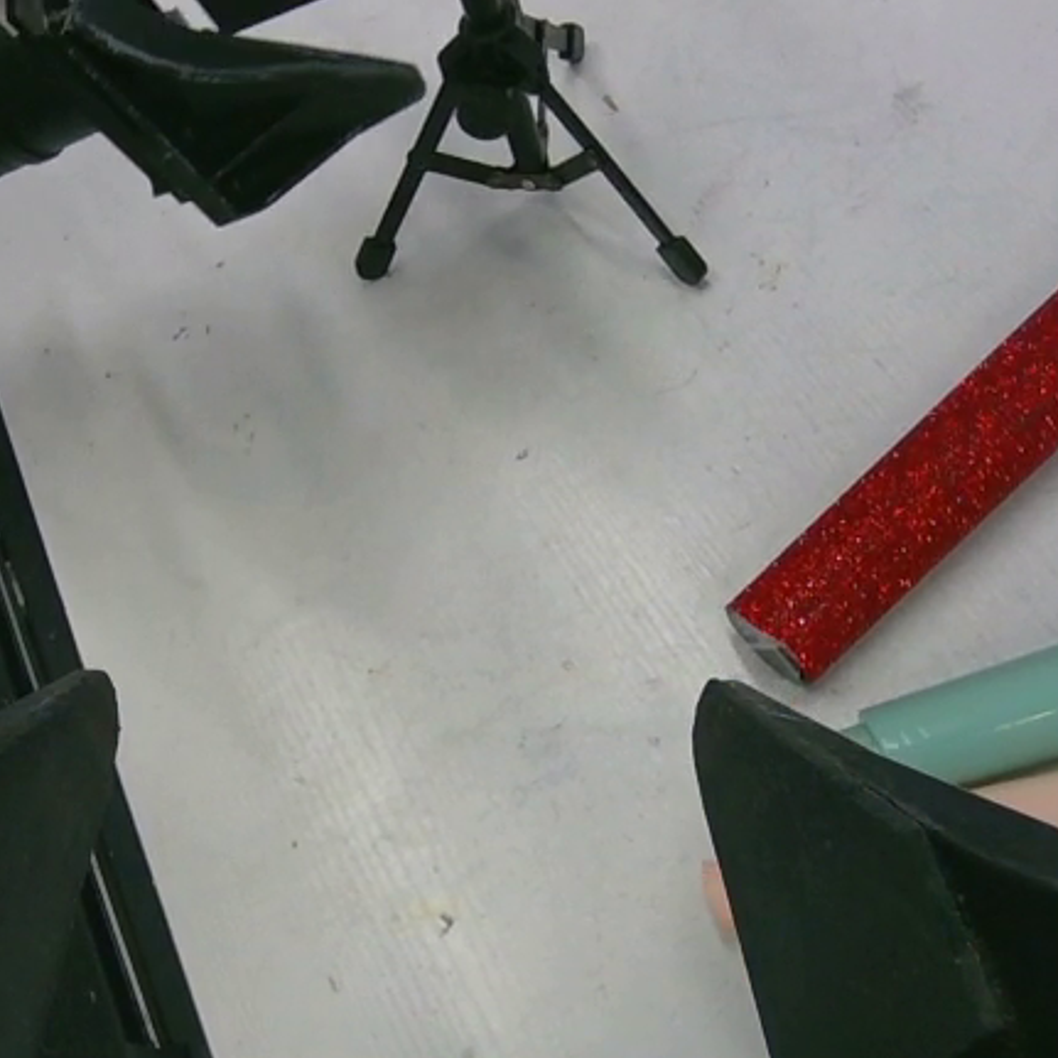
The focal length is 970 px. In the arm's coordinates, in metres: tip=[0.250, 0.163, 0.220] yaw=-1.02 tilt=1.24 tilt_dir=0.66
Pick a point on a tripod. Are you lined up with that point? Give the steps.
Tripod: at (494, 57)
Where the gripper would land if lowered straight down: (599, 840)
Error right in the image ~ -0.008 m
Error up in the image ~ 0.276 m
Image right, in the arm's axes = (cos(yaw), sin(yaw)) = (cos(-1.02), sin(-1.02)) = (0.523, -0.852)
Image up, in the arm's axes = (-sin(yaw), cos(yaw)) = (0.852, 0.523)
Move = error right * image right + error up * image up = -0.008 * (0.523, -0.852) + 0.276 * (0.852, 0.523) = (0.231, 0.151) m
New position = tip + move = (0.250, 0.163) + (0.231, 0.151) = (0.481, 0.314) m
Length of the move = sqrt(0.231**2 + 0.151**2) = 0.276 m
Lined up (within 0.02 m)? 0.276 >= 0.02, so no
